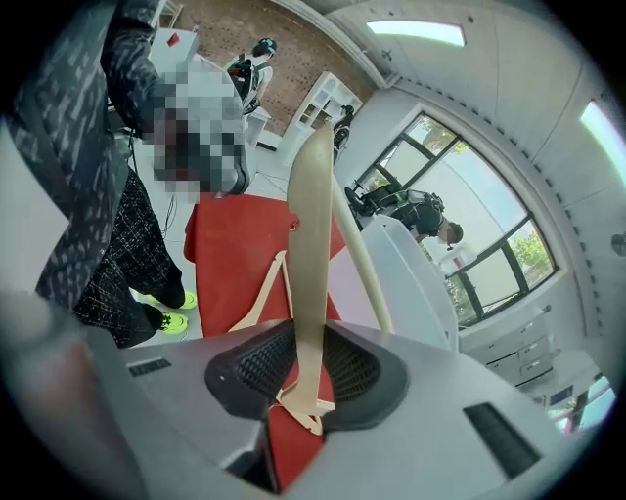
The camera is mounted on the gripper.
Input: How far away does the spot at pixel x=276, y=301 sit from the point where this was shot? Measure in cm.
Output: 33.3
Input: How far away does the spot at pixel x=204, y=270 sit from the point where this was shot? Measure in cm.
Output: 27.7
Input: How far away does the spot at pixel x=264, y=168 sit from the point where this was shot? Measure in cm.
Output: 238.2
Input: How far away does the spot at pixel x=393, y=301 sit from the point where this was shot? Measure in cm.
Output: 27.3
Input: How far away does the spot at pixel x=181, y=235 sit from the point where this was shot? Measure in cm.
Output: 101.9
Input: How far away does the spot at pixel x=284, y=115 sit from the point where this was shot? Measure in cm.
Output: 247.2
